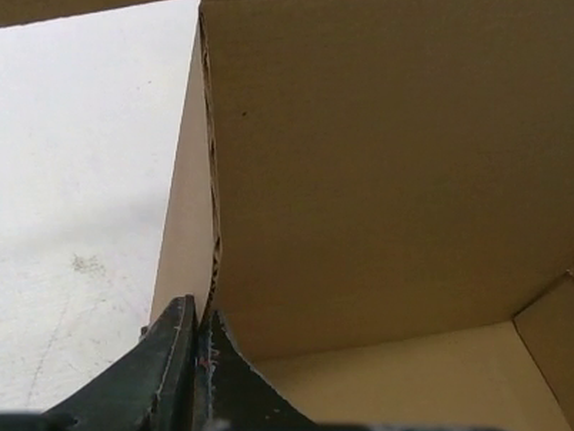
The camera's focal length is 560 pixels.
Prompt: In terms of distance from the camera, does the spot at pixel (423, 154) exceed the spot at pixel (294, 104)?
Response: Yep.

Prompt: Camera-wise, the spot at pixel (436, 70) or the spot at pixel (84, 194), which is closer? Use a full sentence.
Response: Between the spot at pixel (84, 194) and the spot at pixel (436, 70), the nearer to the camera turns out to be the spot at pixel (436, 70).

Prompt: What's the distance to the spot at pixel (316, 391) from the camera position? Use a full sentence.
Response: The depth at the spot at pixel (316, 391) is 0.325 m.

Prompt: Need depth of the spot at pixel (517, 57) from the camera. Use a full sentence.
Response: Seen from the camera, the spot at pixel (517, 57) lies at a depth of 0.174 m.

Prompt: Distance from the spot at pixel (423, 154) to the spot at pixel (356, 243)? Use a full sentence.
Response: The spot at pixel (356, 243) and the spot at pixel (423, 154) sit about 0.052 m from each other.

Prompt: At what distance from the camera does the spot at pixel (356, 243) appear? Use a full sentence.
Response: The spot at pixel (356, 243) sits 0.236 m from the camera.

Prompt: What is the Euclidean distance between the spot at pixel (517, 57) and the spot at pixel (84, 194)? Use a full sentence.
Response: Measured in 3D, the distance from the spot at pixel (517, 57) to the spot at pixel (84, 194) is 0.282 m.

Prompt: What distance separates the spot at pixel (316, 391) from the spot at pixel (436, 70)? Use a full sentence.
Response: A string stretched from the spot at pixel (316, 391) to the spot at pixel (436, 70) would measure 0.215 m.

